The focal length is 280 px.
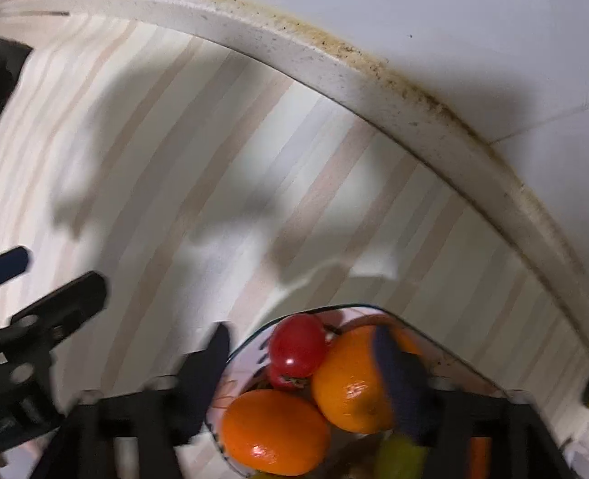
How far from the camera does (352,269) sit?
16.9cm

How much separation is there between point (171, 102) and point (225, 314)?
14.7 cm

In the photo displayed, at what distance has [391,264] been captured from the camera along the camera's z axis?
16.9 cm

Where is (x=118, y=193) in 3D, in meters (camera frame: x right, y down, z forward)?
(-0.122, -0.033, 0.166)

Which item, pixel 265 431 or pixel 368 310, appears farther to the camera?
pixel 368 310

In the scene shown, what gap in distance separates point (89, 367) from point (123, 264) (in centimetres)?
10.5

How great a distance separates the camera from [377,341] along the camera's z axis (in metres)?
0.097

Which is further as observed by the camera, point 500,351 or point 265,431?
point 500,351

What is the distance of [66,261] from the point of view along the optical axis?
0.168m

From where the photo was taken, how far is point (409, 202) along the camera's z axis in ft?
0.547

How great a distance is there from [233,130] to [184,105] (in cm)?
4.2

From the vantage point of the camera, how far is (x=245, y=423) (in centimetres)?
11.6

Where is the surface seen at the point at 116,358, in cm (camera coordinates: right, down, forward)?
(-14.0, 8.9, 17.1)

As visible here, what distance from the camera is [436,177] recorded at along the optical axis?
165 mm

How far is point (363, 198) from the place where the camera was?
0.547 ft

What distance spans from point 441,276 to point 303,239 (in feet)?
0.315

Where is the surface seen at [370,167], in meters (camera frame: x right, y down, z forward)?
(0.047, -0.045, 0.166)

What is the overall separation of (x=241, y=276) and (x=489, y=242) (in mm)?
174

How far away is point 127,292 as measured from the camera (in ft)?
0.554
